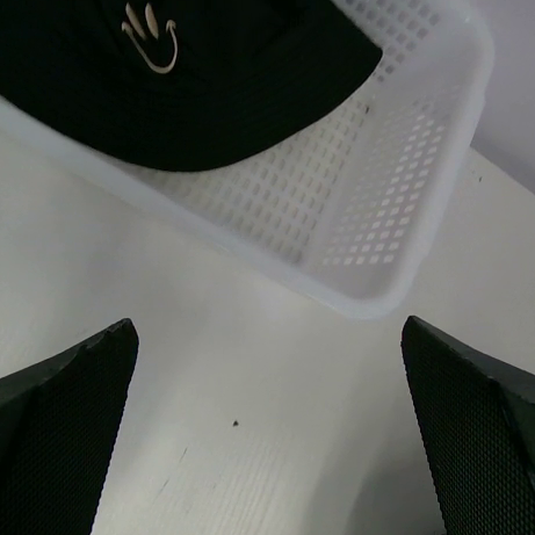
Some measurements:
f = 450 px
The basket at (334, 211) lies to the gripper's right.
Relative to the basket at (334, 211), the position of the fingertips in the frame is lower.
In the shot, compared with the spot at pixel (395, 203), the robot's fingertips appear lower.
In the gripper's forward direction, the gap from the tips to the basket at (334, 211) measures 20.8cm.
